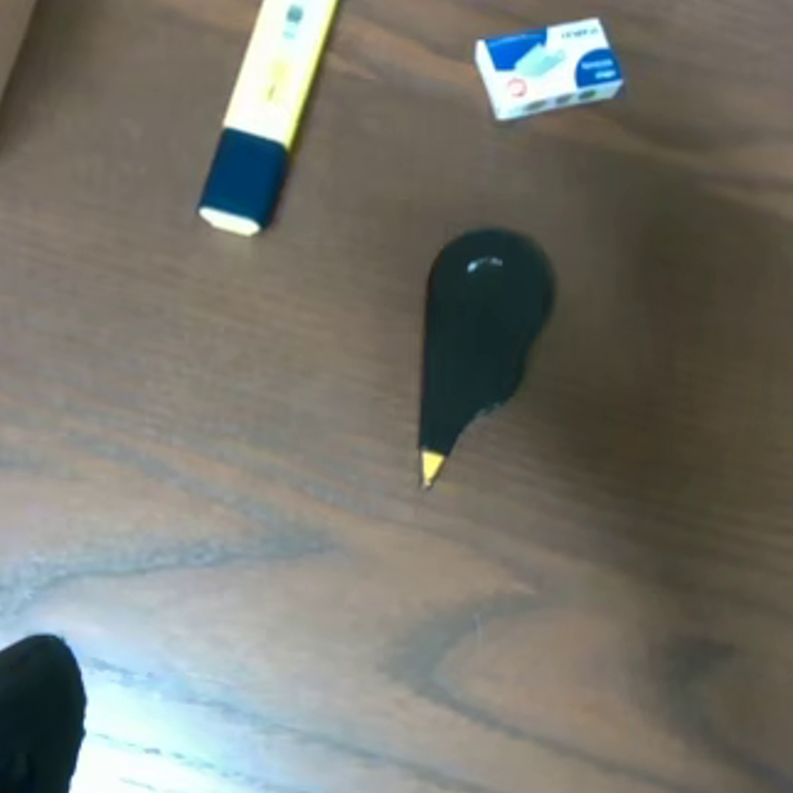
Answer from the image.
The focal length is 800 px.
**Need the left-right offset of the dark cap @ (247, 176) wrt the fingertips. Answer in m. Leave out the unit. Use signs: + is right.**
-0.077

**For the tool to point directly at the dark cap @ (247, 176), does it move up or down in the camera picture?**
up

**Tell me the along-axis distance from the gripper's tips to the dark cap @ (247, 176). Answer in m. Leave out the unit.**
0.224

